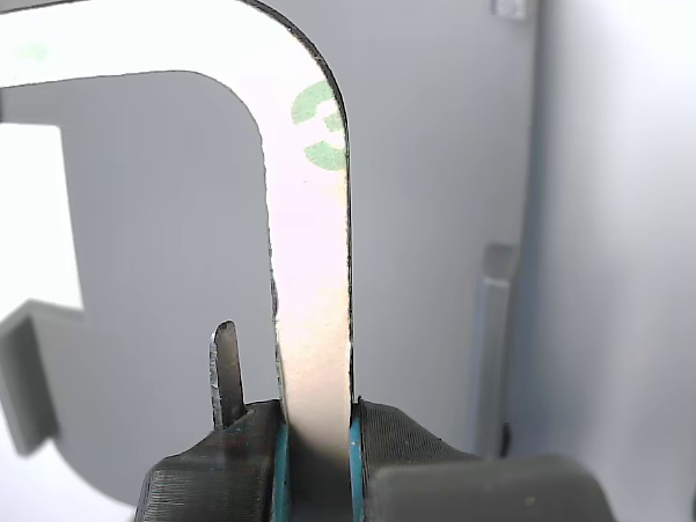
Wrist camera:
Q1. How much is the distance from the spot at column 603, row 344 to the spot at column 550, row 9 in centimeters? A rough figure will do.
A1. 11 centimeters

Q2. How do the spot at column 673, row 513 and the spot at column 550, row 9 compare, which is closer to the camera?
A2. The spot at column 550, row 9

Q3. Estimate how far from the lens the spot at column 603, row 344 is. In centimeters, please. A rough figure will do.
A3. 26 centimeters

Q4. At what distance from the camera does the spot at column 581, row 167 appear in centimeters? A rough figure will do.
A4. 23 centimeters

Q5. How far away from the viewer does the spot at column 429, row 95 sit in centimeters? A rough figure will do.
A5. 23 centimeters

Q6. So how far is the spot at column 437, row 73 from the spot at column 661, row 347 in centimeters? A rough figure will do.
A6. 12 centimeters

Q7. In this picture, how far from the camera is the spot at column 437, row 73 in centimeters? A rough figure will do.
A7. 23 centimeters

